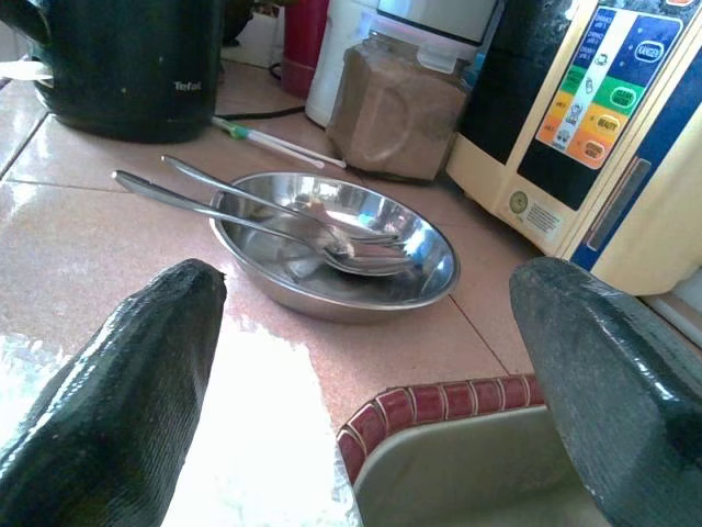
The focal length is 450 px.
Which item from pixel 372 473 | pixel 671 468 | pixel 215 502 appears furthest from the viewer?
pixel 372 473

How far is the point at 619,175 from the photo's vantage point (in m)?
0.31

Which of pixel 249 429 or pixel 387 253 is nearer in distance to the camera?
pixel 249 429

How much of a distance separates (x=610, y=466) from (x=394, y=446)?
0.541 ft

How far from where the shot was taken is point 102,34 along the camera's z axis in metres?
0.34

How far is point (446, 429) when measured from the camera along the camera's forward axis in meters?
0.23

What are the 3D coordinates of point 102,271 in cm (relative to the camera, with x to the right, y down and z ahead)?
(-13.9, 0.9, 24.5)

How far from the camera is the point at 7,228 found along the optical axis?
25.7 centimetres

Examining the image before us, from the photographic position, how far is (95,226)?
279 millimetres

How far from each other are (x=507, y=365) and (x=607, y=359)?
21.8cm

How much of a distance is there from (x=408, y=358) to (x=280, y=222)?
5.20 inches

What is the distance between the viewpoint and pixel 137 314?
2.79 inches

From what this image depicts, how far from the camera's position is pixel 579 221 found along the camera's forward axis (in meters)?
0.33

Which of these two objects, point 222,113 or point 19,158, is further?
point 222,113

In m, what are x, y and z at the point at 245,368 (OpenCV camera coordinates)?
(-0.044, 0.047, 0.183)

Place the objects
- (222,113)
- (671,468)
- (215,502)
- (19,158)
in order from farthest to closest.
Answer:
(222,113)
(19,158)
(215,502)
(671,468)

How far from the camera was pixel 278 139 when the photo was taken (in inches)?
18.76

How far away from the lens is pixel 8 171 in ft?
1.01

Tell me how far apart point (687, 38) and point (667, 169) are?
0.08 m

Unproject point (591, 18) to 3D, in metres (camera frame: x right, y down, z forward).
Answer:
(0.183, -0.180, 0.328)

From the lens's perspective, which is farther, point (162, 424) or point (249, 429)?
point (249, 429)

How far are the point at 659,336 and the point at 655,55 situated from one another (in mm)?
307
